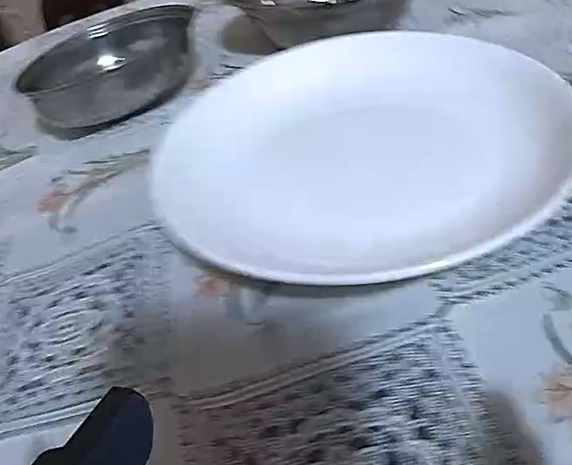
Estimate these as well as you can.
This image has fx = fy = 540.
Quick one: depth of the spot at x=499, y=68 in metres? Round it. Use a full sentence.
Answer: From the lens, the spot at x=499, y=68 is about 0.27m away.
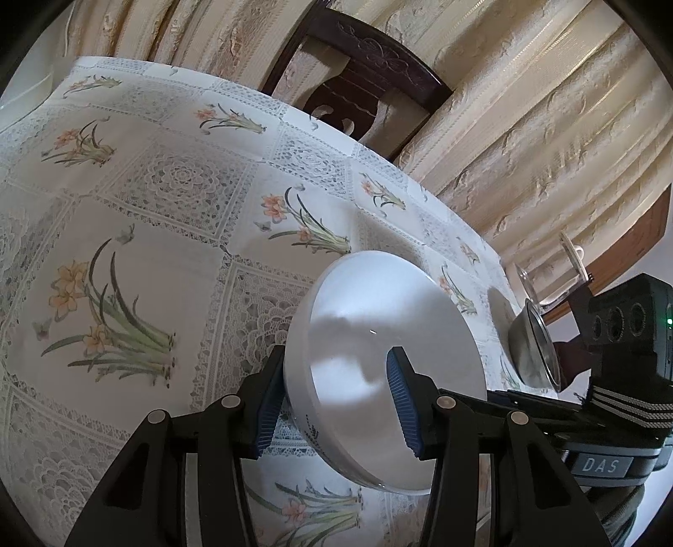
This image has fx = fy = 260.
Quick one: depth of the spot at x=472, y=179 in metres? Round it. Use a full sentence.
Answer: From the lens, the spot at x=472, y=179 is about 0.61m away.
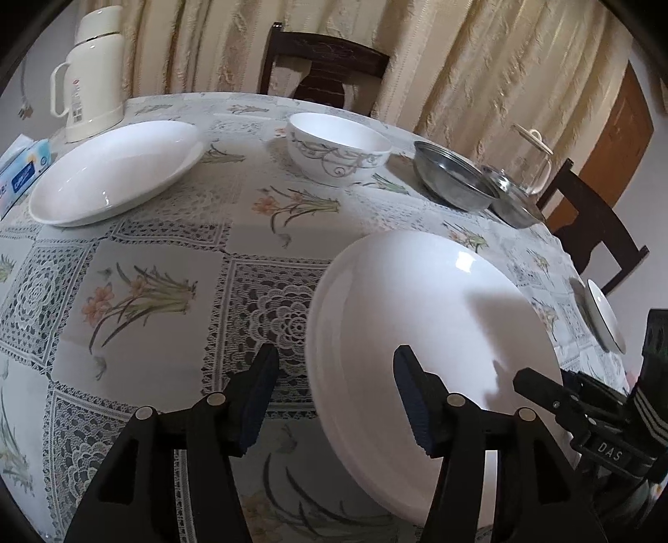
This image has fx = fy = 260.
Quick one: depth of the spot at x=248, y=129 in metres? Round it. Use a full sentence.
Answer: From the lens, the spot at x=248, y=129 is about 0.31m away.
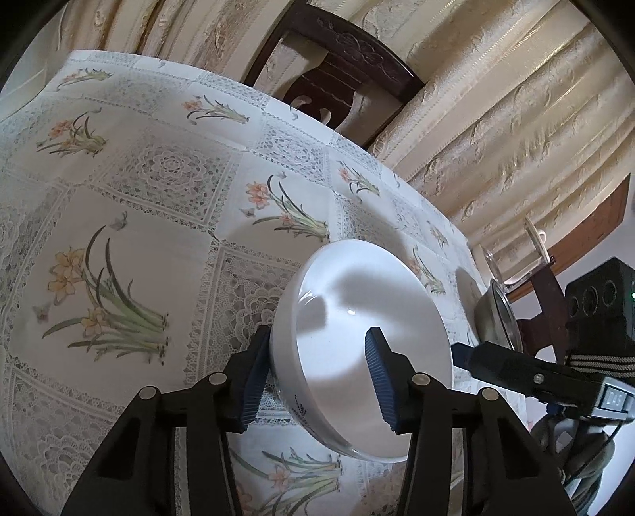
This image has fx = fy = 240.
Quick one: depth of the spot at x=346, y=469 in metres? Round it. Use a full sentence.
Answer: From the lens, the spot at x=346, y=469 is about 0.11m away.
